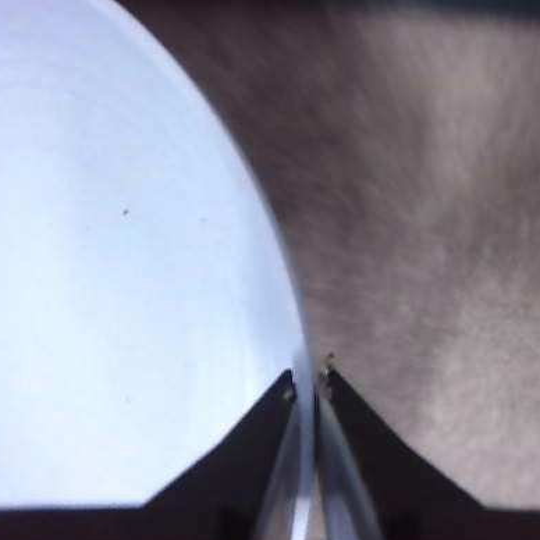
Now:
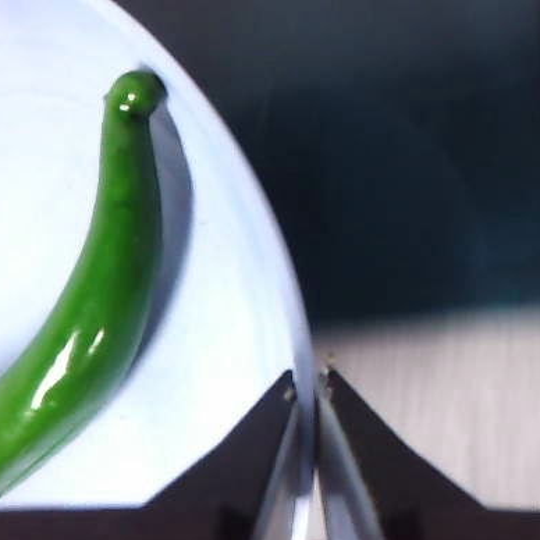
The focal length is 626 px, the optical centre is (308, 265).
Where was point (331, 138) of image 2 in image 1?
out of view
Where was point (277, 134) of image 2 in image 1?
out of view
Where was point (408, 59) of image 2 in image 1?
out of view
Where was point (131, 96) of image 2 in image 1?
out of view
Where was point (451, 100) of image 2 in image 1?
out of view
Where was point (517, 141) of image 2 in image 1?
out of view
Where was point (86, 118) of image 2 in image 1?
out of view
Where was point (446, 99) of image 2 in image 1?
out of view
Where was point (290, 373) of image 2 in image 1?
on the gripper
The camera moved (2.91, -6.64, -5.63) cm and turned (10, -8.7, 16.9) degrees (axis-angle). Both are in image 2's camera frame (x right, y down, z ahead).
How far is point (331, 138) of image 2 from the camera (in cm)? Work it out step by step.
Match in image 1: out of view, so can't triangulate
Depth ≈ 20.6 cm
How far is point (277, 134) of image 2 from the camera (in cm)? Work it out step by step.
Match in image 1: out of view, so can't triangulate
Depth ≈ 21.4 cm
